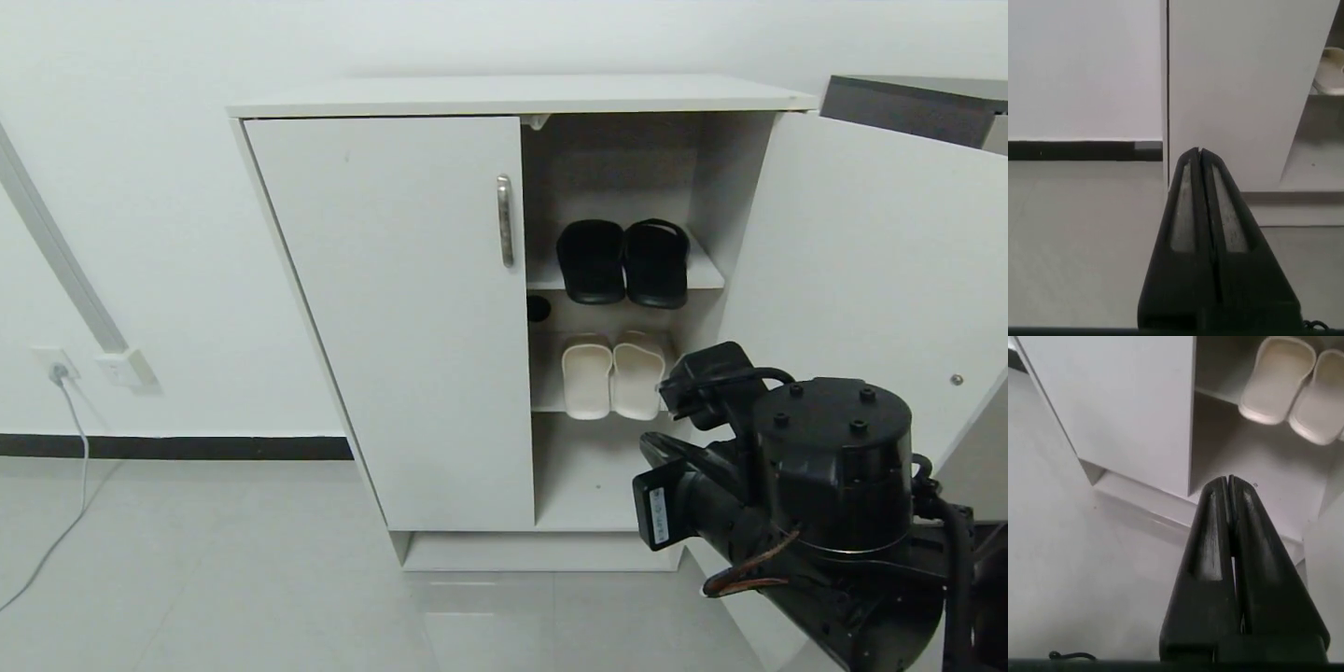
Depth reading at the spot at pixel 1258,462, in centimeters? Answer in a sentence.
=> It's 70.1 centimeters away.
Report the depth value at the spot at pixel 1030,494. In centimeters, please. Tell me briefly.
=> Roughly 86.3 centimeters from the viewpoint.
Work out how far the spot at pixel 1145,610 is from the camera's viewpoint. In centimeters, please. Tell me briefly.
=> Close to 70.2 centimeters.
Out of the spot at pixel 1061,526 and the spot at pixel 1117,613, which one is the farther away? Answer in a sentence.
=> The spot at pixel 1061,526 is further.
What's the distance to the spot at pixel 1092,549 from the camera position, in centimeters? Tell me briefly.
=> Roughly 77.6 centimeters from the viewpoint.
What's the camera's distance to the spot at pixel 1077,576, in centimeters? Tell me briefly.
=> 74.8 centimeters, roughly.
